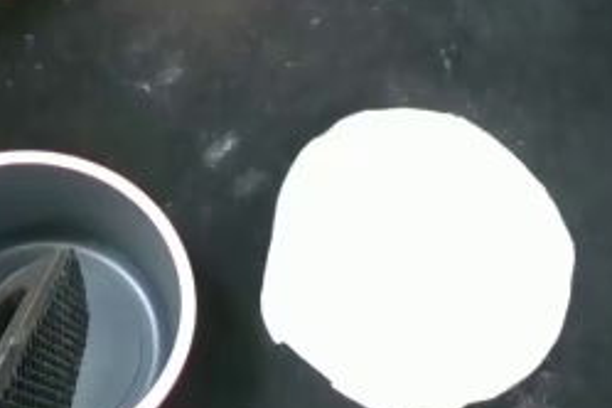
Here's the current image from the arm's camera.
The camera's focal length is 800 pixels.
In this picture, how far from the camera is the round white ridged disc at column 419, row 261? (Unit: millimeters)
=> About 260 millimeters.
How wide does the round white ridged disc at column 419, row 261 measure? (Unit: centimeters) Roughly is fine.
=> About 10 centimeters.
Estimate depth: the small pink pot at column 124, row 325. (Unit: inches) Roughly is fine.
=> About 10 inches.
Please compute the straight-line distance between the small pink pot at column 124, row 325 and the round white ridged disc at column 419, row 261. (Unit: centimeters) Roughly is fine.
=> About 10 centimeters.
